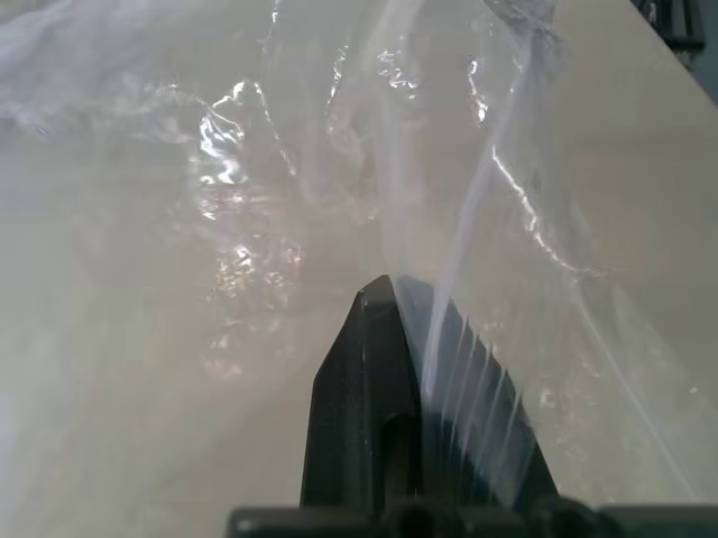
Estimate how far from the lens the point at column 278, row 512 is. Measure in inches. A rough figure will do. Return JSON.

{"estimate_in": 2}

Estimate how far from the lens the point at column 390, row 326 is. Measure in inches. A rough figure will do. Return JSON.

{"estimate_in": 3}

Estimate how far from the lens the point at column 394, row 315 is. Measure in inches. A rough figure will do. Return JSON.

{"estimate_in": 3}

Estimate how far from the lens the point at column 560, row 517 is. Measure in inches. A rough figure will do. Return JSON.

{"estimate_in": 2}

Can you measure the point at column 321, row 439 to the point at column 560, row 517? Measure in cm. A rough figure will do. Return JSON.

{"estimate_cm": 3}

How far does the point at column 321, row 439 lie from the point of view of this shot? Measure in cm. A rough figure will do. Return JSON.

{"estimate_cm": 6}

